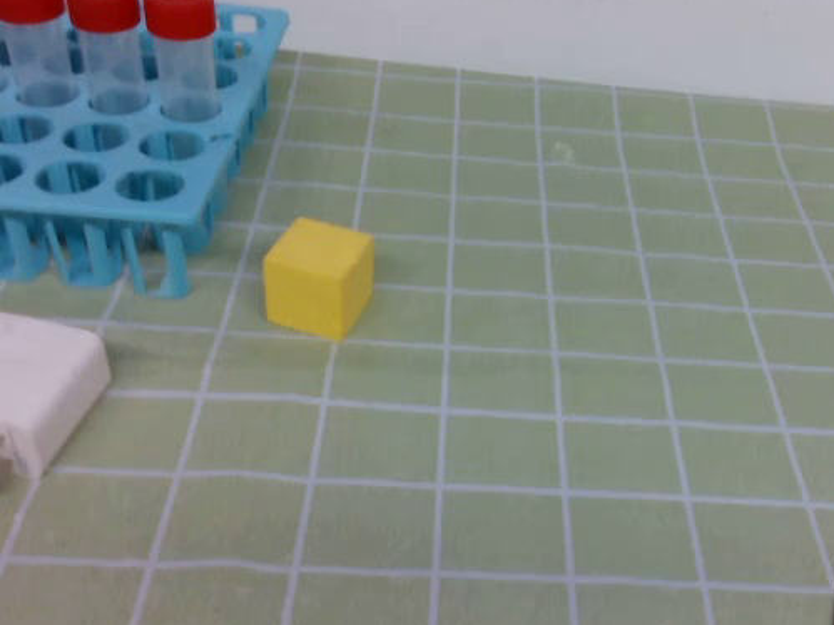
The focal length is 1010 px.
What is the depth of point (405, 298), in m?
0.493
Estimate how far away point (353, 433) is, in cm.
42.0
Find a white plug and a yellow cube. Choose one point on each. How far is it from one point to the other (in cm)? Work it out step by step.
White plug: pixel (54, 366), depth ~ 38.6 cm
Yellow cube: pixel (321, 263), depth ~ 44.5 cm
Gap in the image plane ~ 9.9 cm
Depth gap = 44.5 - 38.6 = 5.9 cm
Straight-line distance = sqrt(gap in the image plane**2 + depth gap**2) = sqrt(9.9**2 + 5.9**2) = 11.5 cm
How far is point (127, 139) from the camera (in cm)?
47.8
